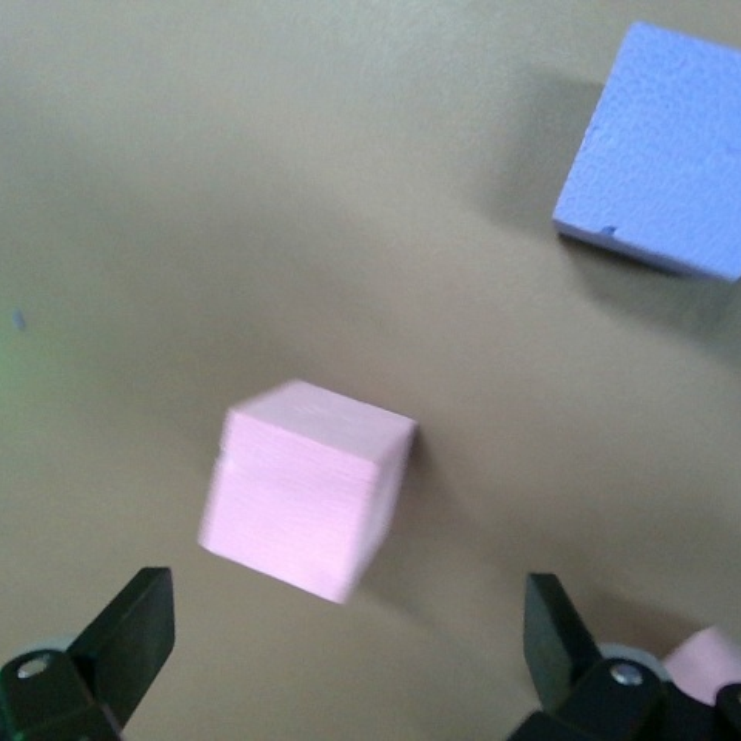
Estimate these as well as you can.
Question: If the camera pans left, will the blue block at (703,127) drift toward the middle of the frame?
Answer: no

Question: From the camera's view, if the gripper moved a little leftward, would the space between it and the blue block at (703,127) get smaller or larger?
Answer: larger

